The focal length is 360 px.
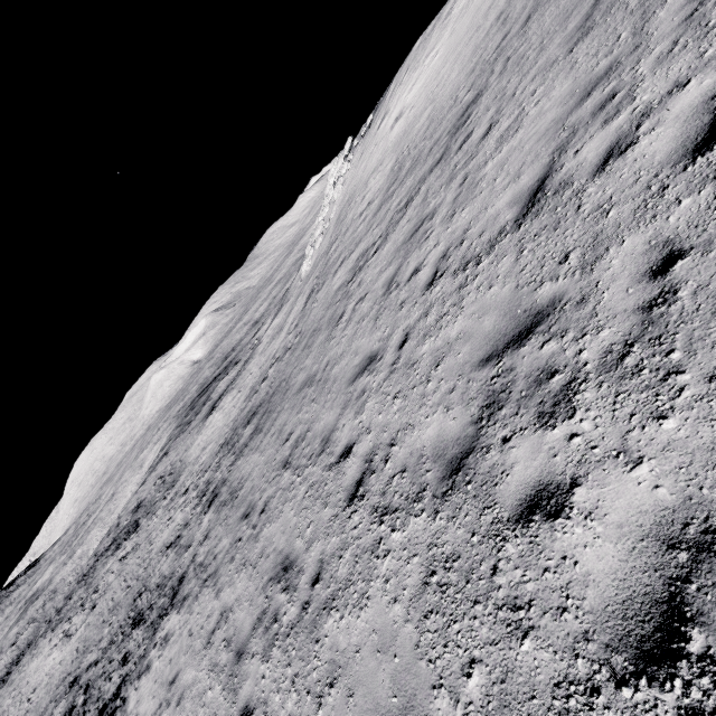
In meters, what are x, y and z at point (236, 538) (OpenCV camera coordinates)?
(-3.38, 5.03, 9.96)

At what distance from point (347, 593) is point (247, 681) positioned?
2.96 meters

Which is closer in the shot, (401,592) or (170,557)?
(401,592)

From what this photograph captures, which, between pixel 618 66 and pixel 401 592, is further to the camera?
pixel 618 66

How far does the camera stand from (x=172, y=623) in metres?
11.4

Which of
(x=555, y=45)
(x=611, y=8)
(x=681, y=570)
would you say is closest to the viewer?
(x=681, y=570)

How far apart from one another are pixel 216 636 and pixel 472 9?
2267cm

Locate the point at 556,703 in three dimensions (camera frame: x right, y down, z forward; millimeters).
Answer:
(1291, 2244, 2328)

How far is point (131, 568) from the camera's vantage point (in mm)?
23562

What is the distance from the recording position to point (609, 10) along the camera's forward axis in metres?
6.05

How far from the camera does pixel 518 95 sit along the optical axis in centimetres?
767

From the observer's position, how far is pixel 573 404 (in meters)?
3.22

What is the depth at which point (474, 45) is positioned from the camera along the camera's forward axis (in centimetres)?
1252

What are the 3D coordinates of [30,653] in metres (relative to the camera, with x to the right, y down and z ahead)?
(-29.45, 26.63, 32.22)

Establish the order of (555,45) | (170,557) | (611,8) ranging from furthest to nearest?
1. (170,557)
2. (555,45)
3. (611,8)

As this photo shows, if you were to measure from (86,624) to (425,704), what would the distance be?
104ft

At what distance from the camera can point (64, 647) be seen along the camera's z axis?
24.9m

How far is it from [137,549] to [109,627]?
691cm

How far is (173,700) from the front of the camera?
8211 millimetres

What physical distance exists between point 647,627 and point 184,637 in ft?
38.6

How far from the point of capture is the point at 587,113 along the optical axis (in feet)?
16.9

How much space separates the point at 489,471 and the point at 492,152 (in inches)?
264

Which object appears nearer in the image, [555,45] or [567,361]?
[567,361]
